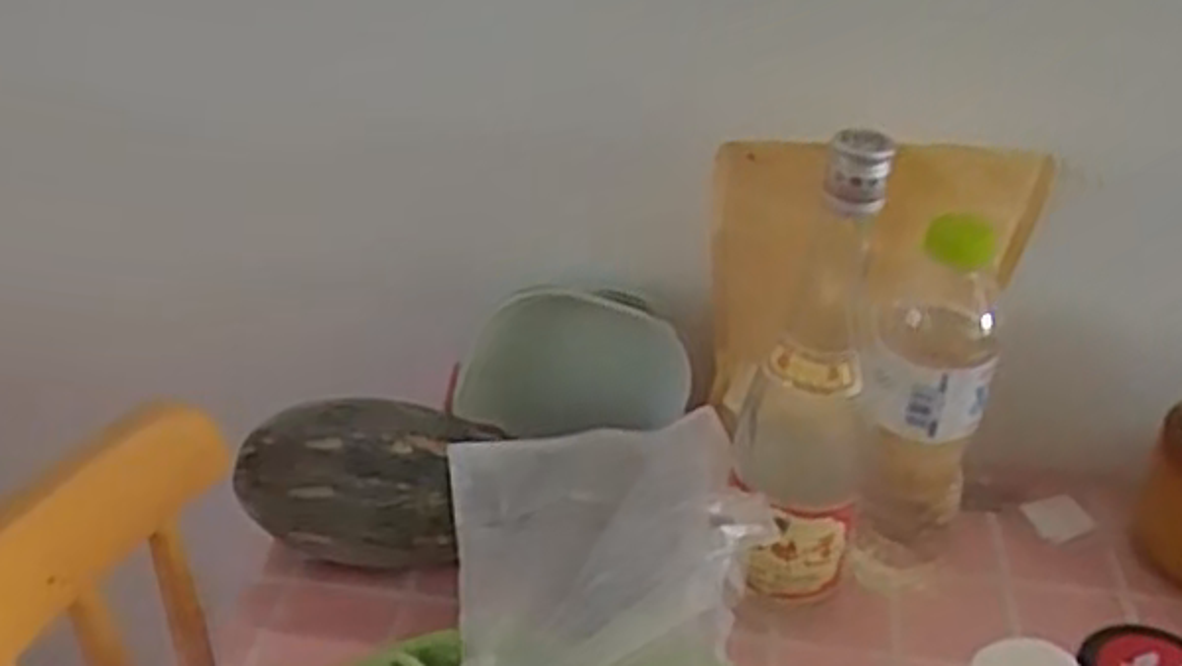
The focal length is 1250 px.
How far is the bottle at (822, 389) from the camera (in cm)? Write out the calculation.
Edge pixels: (843, 129), (788, 600)
Real size ≈ 24.5 cm
Size in pixels = √((843 − 788)² + (600 − 129)²) = 474 px
Depth = focal length × real size ÷ size in pixels = 1250 × 24.5 ÷ 474 = 64.6 cm
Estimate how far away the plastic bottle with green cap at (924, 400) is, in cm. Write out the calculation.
Edge pixels: (935, 217), (914, 584)
Real size ≈ 19.5 cm
Size in pixels = √((935 − 914)² + (584 − 217)²) = 368 px
Depth = focal length × real size ÷ size in pixels = 1250 × 19.5 ÷ 368 = 66.2 cm
